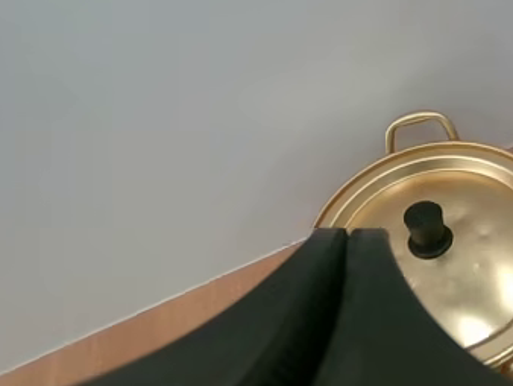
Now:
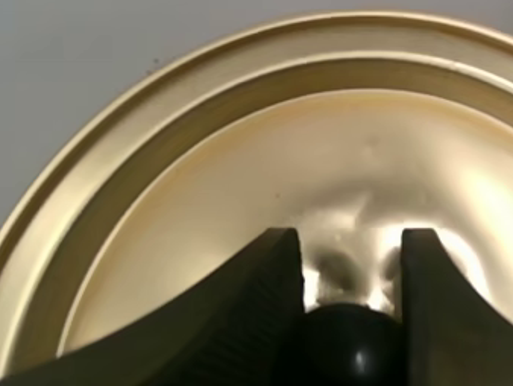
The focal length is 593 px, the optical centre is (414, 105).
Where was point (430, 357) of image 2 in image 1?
on the gripper
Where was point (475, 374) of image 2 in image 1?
on the gripper
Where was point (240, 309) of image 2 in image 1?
on the gripper
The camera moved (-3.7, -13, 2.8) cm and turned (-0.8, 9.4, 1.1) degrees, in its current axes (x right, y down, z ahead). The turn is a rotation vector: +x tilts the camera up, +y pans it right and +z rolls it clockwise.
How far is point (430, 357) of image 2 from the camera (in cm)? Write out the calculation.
Same point in image 1: it moves with the camera, so can't triangulate
Depth ~ 6.7 cm
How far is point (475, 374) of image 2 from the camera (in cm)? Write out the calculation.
Same point in image 1: it moves with the camera, so can't triangulate
Depth ~ 6.3 cm
